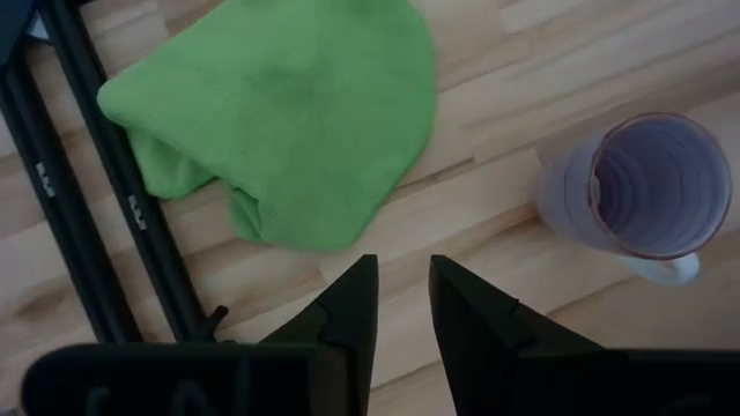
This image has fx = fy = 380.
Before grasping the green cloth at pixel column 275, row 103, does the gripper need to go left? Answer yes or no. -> Yes.
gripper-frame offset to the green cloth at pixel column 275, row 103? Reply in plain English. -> The TCP reaches the green cloth at pixel column 275, row 103 after a tool-frame translation of 83 mm to the left, 36 mm up and 192 mm forward.
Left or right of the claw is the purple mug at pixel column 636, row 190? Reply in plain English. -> Aligning the TCP with the purple mug at pixel column 636, row 190 requires a shift to the right.
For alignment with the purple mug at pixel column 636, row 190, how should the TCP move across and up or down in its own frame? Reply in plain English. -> The sideways and vertical offset from the gripper's axis to the purple mug at pixel column 636, row 190 is 184 mm to the right and 23 mm down.
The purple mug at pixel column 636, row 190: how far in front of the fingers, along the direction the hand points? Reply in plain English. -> The approach-axis offset between the TCP and the purple mug at pixel column 636, row 190 is 167 mm.
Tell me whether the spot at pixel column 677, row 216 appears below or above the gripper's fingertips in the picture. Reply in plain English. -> In the picture, the spot at pixel column 677, row 216 is above the gripper's fingertips.
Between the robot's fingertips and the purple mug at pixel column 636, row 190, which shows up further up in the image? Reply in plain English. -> The purple mug at pixel column 636, row 190 is further up in the image.
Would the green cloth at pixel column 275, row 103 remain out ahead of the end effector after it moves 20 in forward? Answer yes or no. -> No.
